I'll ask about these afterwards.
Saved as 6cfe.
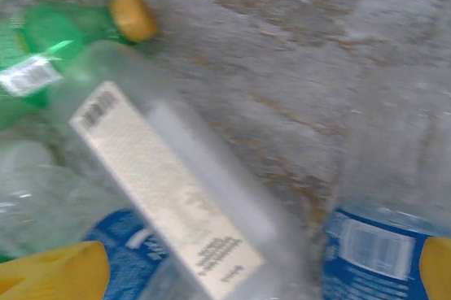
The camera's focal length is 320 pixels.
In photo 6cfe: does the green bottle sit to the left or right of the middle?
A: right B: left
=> B: left
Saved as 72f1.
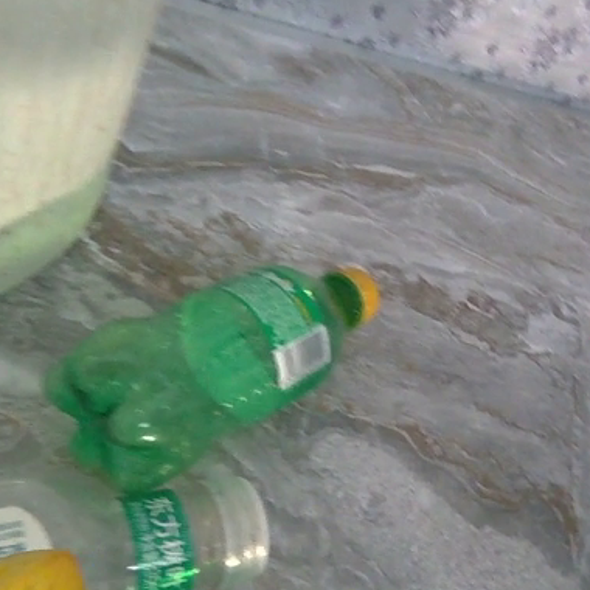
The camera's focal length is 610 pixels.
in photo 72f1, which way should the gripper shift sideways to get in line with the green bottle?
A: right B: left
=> B: left
